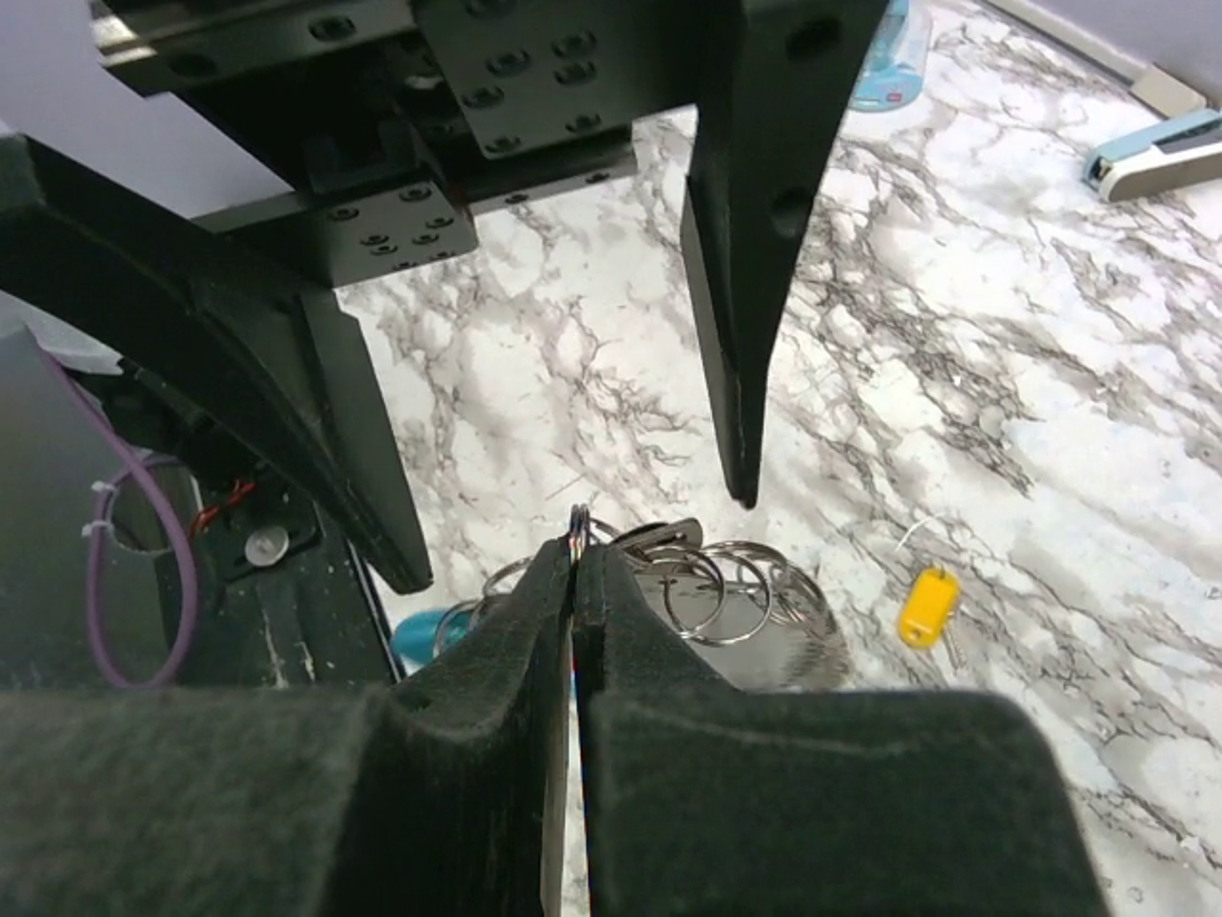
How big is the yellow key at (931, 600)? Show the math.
True size ≈ 5.0 cm
Opposite edges: (909, 646), (947, 569)
Size in the image = √((947 − 909)² + (646 − 569)²) = 86 px
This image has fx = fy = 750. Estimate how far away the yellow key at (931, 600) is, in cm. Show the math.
Distance = focal length × true size / size in the image = 750 × 5.0 / 86 = 43.6 cm
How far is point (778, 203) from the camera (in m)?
0.128
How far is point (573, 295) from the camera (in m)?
0.584
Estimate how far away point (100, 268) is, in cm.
10.9
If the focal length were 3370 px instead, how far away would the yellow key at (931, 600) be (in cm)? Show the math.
Distance = focal length × true size / size in the image = 3370 × 5.0 / 86 = 195.9 cm
